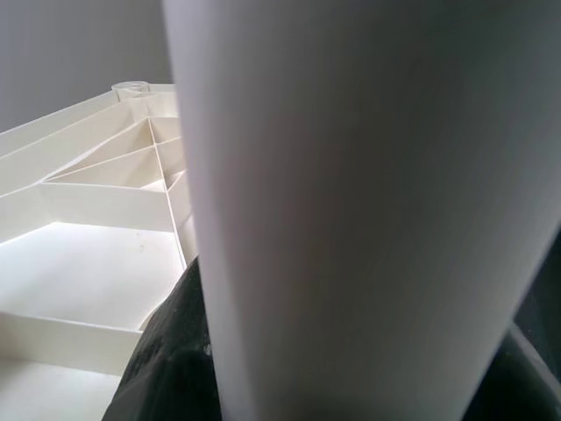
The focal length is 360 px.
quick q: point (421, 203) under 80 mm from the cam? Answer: yep
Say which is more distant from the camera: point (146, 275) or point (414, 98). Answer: Point (146, 275) is further.
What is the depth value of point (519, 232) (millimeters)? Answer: Approximately 51 mm.
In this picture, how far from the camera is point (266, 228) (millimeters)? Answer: Close to 52 mm.
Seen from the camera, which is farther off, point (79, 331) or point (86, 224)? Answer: point (86, 224)
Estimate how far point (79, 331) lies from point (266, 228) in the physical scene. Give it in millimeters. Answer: roughly 128 mm
